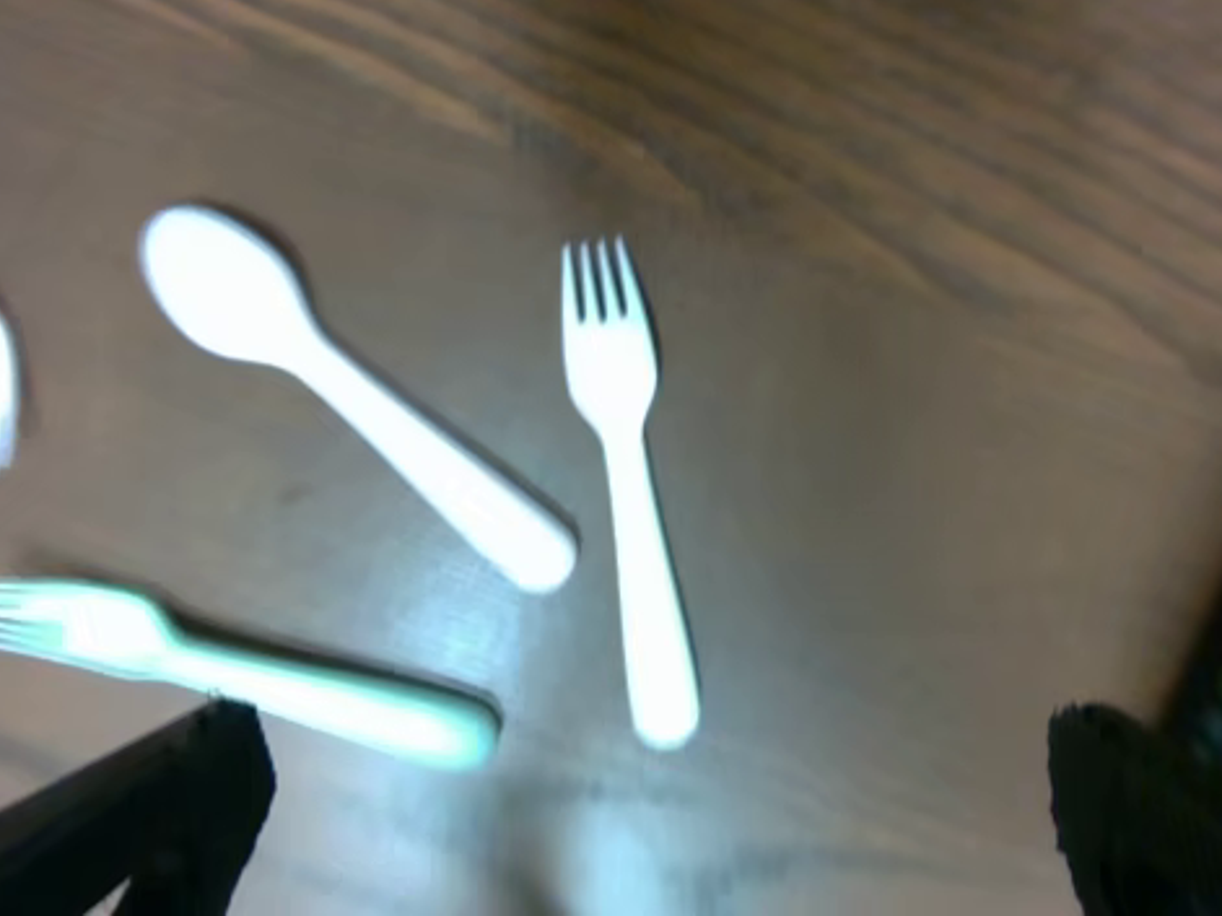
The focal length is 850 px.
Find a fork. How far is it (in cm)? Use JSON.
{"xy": [611, 367], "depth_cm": 25.4}
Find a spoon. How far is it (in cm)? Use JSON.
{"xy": [219, 276], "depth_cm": 24.5}
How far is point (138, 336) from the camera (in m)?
0.249
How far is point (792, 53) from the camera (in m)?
0.242
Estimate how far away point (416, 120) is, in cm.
24.1
